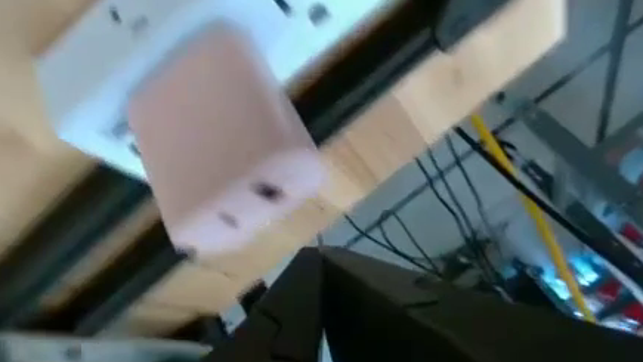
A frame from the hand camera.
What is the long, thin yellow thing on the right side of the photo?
It looks like a yellow cable or hose.
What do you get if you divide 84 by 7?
Dividing 84 by 7 gives 12.
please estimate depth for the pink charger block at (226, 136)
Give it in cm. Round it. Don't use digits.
twelve centimetres
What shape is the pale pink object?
A block with rounded edges
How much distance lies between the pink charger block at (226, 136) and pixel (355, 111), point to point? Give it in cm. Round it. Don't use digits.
eleven centimetres
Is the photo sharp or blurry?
The photo is rather blurry, especially around the objects on the left.
